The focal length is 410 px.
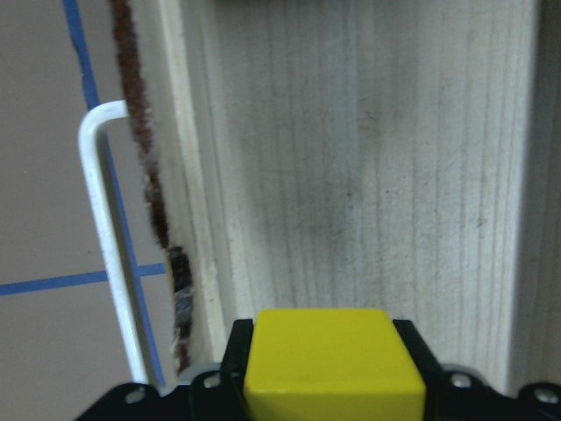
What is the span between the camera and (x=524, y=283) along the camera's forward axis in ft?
0.839

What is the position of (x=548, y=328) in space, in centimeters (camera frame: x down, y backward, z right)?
(7.6, -26.6, 17.4)

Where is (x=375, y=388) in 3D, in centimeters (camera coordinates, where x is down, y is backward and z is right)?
(4.8, -11.1, 2.5)

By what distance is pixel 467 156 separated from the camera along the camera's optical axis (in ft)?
0.757

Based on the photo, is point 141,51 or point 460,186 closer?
point 141,51

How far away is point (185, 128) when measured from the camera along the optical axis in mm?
186

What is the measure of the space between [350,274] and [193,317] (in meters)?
0.103

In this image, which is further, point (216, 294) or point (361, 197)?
point (361, 197)

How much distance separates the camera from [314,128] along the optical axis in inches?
8.86

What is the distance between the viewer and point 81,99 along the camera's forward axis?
12.11 inches

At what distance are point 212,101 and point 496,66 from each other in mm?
153

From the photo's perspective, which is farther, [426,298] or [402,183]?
[426,298]

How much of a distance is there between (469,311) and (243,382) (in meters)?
0.192

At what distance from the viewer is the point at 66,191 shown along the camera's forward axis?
12.79 inches

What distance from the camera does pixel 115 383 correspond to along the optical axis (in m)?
0.377

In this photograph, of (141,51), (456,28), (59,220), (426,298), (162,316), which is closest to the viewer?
(141,51)

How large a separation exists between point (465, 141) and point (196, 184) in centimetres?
15.0

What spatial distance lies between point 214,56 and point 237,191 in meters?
0.073

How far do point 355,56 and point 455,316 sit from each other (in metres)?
0.172

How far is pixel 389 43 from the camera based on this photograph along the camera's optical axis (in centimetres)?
21.3

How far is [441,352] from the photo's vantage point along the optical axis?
0.268m

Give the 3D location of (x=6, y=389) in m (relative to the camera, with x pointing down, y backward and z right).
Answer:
(0.161, -0.365, -0.250)

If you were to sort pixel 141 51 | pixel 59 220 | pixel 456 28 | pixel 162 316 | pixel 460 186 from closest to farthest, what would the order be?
pixel 141 51, pixel 456 28, pixel 460 186, pixel 59 220, pixel 162 316
